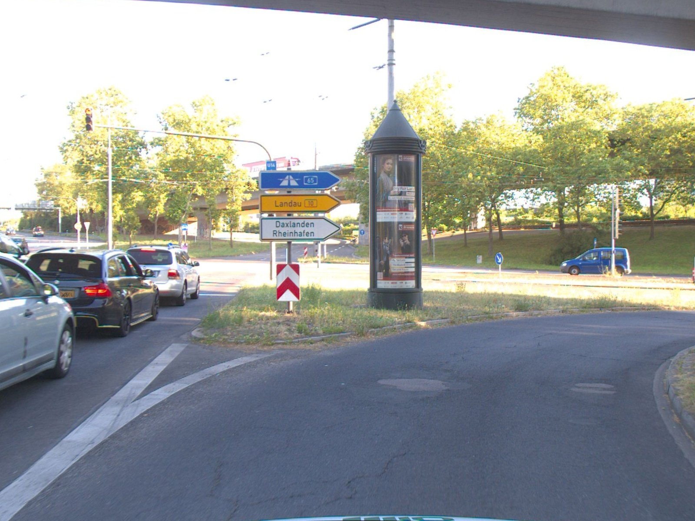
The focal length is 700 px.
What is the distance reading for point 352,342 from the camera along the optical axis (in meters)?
12.9

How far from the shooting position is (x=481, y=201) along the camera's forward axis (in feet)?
201

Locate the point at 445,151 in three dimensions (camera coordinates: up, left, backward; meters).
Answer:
(10.04, -9.40, -67.39)

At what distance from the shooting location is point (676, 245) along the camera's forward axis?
66.4 m

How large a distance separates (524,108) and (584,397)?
69.0 meters

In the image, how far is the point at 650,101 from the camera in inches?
2823

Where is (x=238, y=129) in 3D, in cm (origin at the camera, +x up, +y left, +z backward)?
(1415, 1234, -7950)

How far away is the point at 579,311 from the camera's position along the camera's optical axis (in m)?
21.5

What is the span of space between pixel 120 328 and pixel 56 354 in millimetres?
3783

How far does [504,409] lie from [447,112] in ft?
231

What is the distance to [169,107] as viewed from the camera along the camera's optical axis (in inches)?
2901

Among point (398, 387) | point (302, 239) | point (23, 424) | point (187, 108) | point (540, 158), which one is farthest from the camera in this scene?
point (187, 108)

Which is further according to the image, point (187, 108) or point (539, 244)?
point (187, 108)

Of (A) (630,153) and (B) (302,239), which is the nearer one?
(B) (302,239)

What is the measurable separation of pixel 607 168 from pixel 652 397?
2117 inches

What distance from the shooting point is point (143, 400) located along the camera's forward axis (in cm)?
746

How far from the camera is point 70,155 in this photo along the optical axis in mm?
72919

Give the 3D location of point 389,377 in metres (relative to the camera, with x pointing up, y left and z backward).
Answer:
(-1.49, -0.56, -9.31)

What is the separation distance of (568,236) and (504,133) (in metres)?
11.0

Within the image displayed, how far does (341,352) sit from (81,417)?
531cm

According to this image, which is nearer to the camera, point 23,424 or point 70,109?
point 23,424

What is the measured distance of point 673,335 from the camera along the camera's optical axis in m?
16.2

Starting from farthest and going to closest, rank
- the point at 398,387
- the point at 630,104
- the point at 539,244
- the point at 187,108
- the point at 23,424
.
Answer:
the point at 187,108 > the point at 539,244 > the point at 630,104 > the point at 398,387 > the point at 23,424
